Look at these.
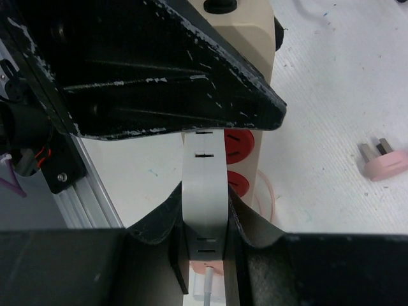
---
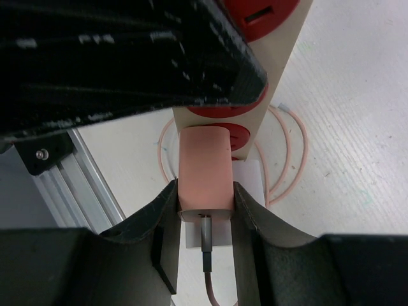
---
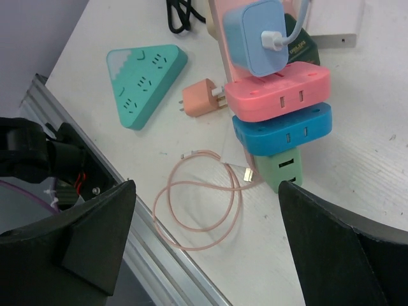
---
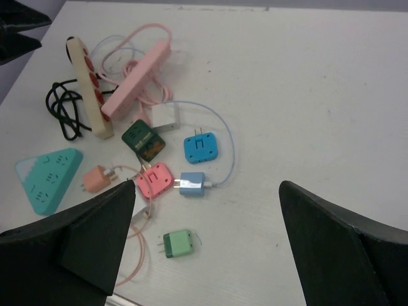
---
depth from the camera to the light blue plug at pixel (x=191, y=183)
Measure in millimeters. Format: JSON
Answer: {"estimate_mm": 459}
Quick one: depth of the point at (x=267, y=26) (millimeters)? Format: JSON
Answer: {"estimate_mm": 588}
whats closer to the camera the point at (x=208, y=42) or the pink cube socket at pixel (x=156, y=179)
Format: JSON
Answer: {"estimate": "pink cube socket at pixel (x=156, y=179)"}
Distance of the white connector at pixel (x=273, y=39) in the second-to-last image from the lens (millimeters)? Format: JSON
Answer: {"estimate_mm": 141}
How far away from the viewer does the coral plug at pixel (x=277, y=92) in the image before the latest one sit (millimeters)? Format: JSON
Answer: {"estimate_mm": 149}
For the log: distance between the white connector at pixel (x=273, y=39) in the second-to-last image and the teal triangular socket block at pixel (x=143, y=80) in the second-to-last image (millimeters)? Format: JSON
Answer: {"estimate_mm": 288}
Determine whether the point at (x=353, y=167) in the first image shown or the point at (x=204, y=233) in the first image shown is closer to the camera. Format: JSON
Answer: {"estimate": "point at (x=204, y=233) in the first image shown"}
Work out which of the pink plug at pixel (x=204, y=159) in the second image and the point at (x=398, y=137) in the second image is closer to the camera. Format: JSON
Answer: {"estimate": "pink plug at pixel (x=204, y=159) in the second image"}
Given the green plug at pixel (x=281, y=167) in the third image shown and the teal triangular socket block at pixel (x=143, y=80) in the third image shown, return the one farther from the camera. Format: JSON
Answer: {"estimate": "teal triangular socket block"}
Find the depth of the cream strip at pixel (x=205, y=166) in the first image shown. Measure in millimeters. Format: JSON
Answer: {"estimate_mm": 98}
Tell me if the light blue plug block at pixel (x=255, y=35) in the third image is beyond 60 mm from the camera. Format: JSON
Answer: {"estimate": true}
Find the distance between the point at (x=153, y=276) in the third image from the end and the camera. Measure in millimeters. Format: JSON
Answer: {"estimate_mm": 67}
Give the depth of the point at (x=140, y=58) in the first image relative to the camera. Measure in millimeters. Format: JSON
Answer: {"estimate_mm": 80}
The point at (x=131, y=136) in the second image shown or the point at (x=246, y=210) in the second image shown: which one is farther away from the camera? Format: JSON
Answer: {"estimate": "point at (x=131, y=136) in the second image shown"}
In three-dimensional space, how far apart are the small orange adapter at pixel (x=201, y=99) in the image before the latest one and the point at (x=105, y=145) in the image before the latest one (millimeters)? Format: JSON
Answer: {"estimate_mm": 225}
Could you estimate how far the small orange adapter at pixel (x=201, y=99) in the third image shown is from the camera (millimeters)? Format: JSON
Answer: {"estimate_mm": 341}
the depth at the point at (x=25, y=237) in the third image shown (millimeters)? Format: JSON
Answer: {"estimate_mm": 67}
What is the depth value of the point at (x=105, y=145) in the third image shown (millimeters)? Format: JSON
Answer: {"estimate_mm": 462}
